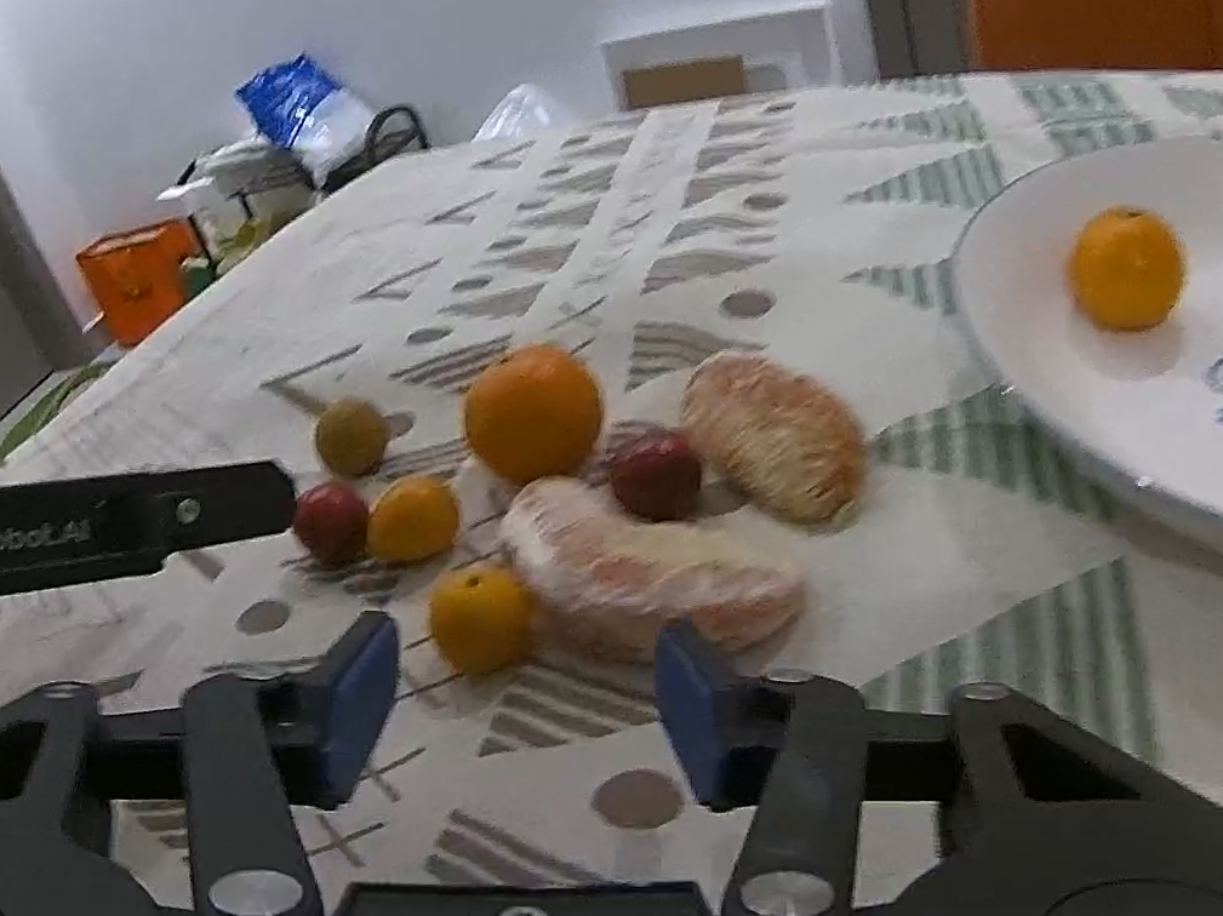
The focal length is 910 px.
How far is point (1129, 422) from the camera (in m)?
0.203
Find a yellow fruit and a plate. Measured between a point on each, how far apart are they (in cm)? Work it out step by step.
Yellow fruit: at (481, 610), depth ≈ 21.0 cm
Plate: at (1195, 390), depth ≈ 20.3 cm
Difference in the image plane ≈ 20.5 cm
Depth difference = 21.0 − 20.3 = 0.7 cm
Total distance = √(difference in the image plane² + depth difference²) = √(20.5² + 0.7²) = 20.5 cm
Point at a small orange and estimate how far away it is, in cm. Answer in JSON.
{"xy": [1127, 259], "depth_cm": 21.8}
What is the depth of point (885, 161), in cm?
38.0
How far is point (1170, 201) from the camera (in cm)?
24.3
